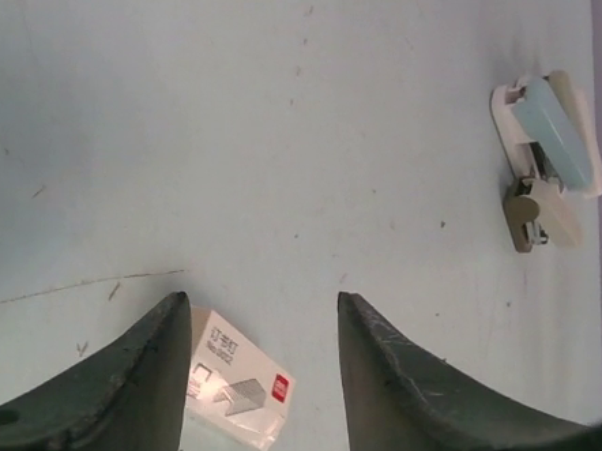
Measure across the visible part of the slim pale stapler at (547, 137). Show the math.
True size ≈ 13.2 cm
Opposite edges: (540, 78), (560, 246)
Size in the image = sqrt((560 - 540)^2 + (246 - 78)^2) = 169 px
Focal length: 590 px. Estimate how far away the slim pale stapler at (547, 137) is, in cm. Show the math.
Distance from the camera = focal length * true size / size in the image = 590 * 13.2 / 169 = 46.1 cm
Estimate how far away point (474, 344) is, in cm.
40.4
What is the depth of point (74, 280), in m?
0.17
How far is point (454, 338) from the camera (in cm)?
37.9
